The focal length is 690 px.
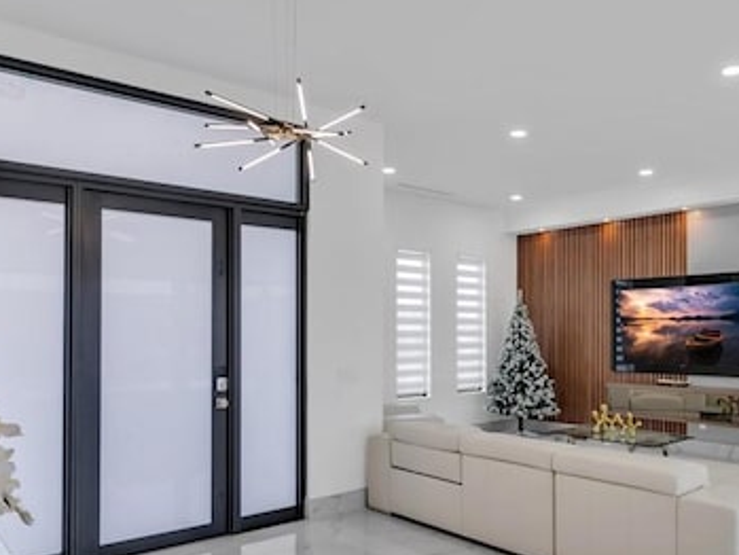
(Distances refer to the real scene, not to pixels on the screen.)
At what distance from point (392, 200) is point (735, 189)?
3.99 m

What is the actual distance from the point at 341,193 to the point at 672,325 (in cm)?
451

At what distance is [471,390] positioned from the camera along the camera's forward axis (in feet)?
30.2

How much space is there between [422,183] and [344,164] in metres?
2.64

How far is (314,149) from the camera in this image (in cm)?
558

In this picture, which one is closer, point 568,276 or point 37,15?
point 37,15

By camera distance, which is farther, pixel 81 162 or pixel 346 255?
pixel 346 255

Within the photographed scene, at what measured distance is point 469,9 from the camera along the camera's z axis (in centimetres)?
383

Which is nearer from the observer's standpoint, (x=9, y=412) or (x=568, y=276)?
(x=9, y=412)

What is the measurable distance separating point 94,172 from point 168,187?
44 cm

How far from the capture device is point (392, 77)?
16.1ft

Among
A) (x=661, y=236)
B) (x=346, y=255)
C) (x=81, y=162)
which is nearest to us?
(x=81, y=162)

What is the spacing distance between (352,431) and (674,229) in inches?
190

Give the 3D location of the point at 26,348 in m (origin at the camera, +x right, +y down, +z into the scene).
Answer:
(-1.97, 0.43, 4.40)

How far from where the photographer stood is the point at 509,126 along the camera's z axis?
592 cm

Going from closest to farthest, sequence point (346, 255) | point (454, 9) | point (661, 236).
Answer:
point (454, 9)
point (346, 255)
point (661, 236)

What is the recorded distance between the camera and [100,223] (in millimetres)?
4682

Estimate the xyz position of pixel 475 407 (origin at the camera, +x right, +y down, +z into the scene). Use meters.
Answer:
(1.46, 1.79, 9.21)

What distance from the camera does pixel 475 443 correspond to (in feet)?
14.5

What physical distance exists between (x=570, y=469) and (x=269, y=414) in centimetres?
237

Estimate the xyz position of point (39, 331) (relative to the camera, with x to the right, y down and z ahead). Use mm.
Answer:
(-1917, 336, 4444)

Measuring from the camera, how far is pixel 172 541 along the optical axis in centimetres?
474

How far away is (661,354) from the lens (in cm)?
780
